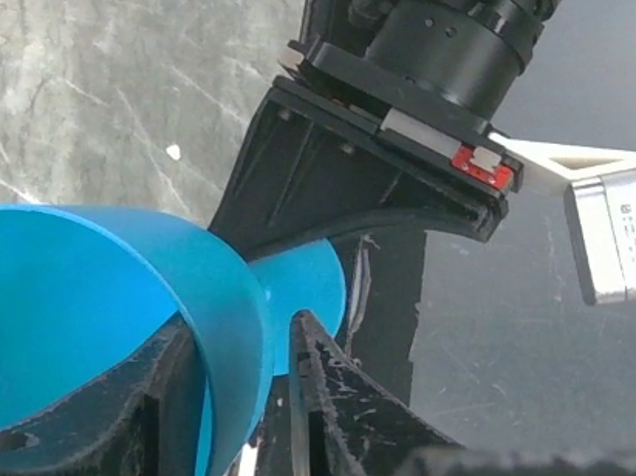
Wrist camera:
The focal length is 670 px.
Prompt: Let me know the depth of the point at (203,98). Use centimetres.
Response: approx. 44.6 cm

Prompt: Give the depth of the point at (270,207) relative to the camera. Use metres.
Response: approx. 0.270 m

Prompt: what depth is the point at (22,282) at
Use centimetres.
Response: approx. 17.5 cm

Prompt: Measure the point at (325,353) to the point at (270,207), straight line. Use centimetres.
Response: approx. 16.1 cm

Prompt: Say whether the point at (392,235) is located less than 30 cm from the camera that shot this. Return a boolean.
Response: false

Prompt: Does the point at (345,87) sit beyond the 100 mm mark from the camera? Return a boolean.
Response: true

